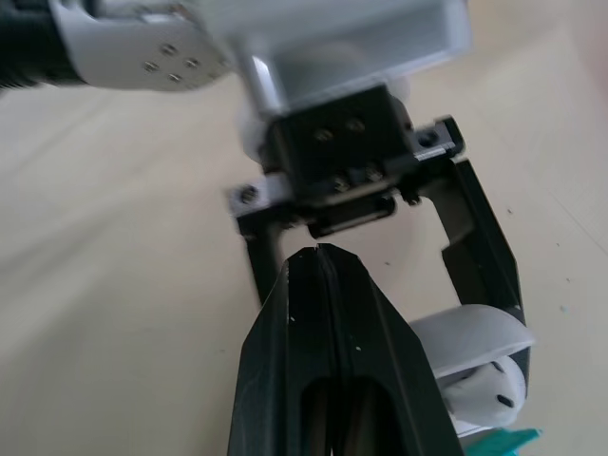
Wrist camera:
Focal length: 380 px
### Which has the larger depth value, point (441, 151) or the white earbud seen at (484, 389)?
Of point (441, 151) and the white earbud seen at (484, 389), the one farther from the camera is point (441, 151).

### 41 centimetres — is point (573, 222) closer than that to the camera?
Yes.

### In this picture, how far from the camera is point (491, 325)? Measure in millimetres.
Seen from the camera, point (491, 325) lies at a depth of 96 millimetres.

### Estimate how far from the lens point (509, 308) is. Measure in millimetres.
Point (509, 308) appears at a camera distance of 110 millimetres.

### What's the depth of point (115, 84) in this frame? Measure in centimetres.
Point (115, 84) has a depth from the camera of 17.5 centimetres.

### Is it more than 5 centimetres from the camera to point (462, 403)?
Yes.

